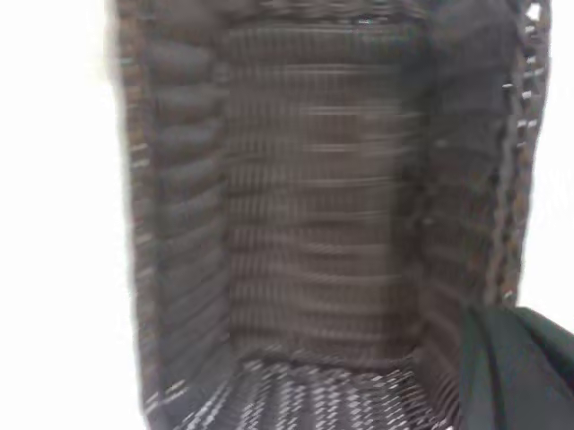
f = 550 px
Q1. Please tell me the depth of the surface at x=560, y=337 as seen from the camera. [inches] Reply in plain English.
A1. Depth: 4.1 in.

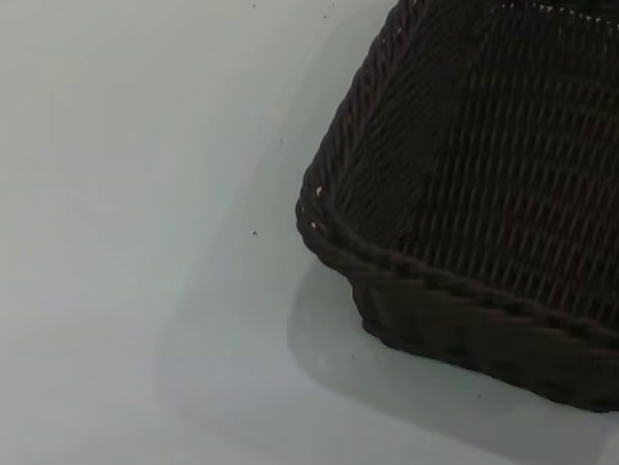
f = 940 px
Q2. Please tell me the depth of the surface at x=471, y=19 as seen from the camera. [inches] Reply in plain English.
A2. Depth: 20.9 in.

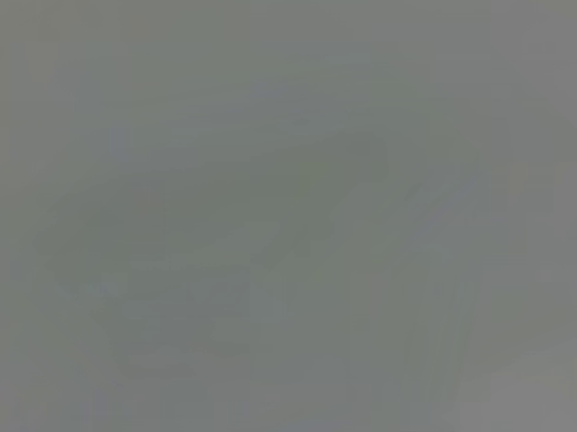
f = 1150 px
Q3. Please tell me the depth of the surface at x=279, y=246 as seen from the camera. [inches] Reply in plain English.
A3. Depth: 14.2 in.

